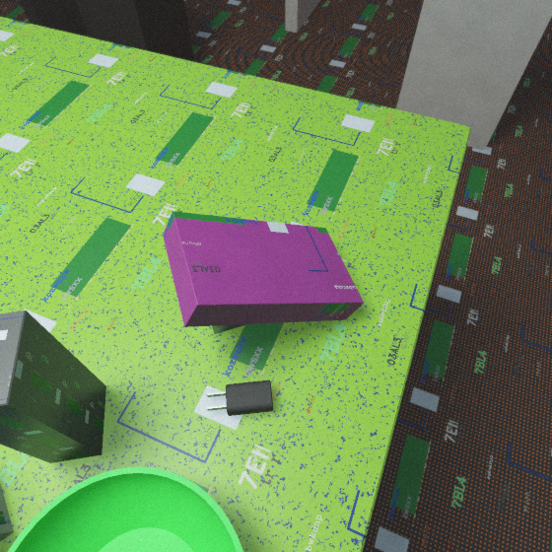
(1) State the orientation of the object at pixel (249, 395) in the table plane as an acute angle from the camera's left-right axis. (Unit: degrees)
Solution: 6
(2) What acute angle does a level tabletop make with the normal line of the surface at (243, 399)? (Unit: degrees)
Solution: 90
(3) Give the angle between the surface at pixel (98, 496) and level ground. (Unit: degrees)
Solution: 64
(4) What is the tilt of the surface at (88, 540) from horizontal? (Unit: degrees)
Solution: 46
